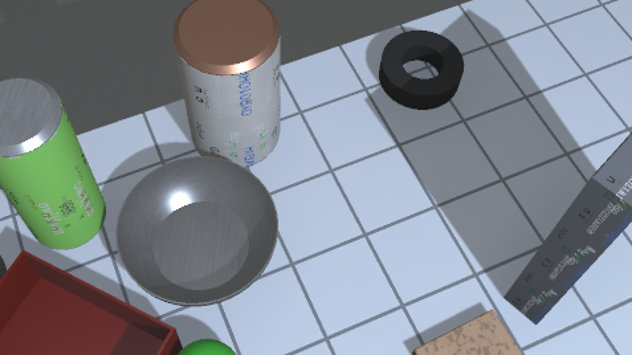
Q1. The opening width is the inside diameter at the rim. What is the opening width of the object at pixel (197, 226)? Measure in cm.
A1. 10.2

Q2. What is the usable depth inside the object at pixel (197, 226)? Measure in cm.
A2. 2.9

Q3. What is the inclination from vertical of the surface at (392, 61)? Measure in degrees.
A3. 90

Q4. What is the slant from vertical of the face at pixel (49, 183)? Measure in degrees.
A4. 0

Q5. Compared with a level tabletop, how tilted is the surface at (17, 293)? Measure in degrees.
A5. 90

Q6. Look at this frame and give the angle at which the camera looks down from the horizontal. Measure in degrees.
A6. 61

